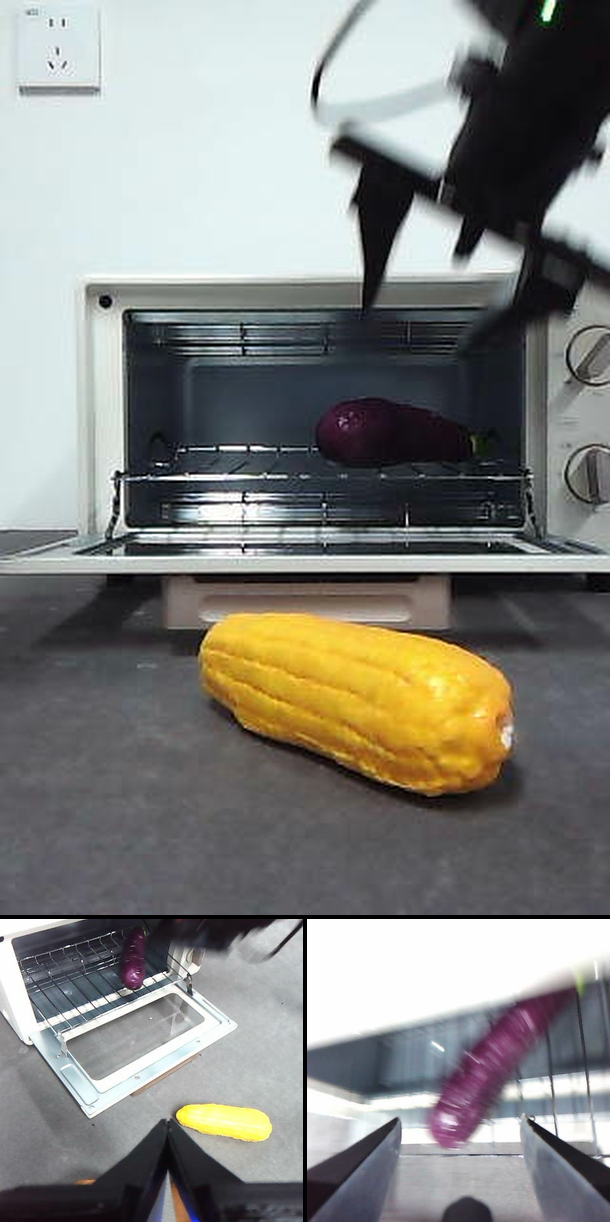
The table located at (288, 1045) and the eggplant located at (133, 960): distance?
=> about 324 mm
Tell me the distance from the camera to the point at (154, 987).
=> about 526 mm
The table located at (288, 1045) — depth?
=> about 533 mm
When you look at this picture and think about how far things are from the camera, which would you say is nearer, the point at (261, 971) or the point at (198, 1080)?
=> the point at (198, 1080)
Where along the depth axis is the eggplant located at (133, 960), counting from the camera?
=> about 486 mm
Depth reading at the point at (105, 1132)?
=> about 402 mm
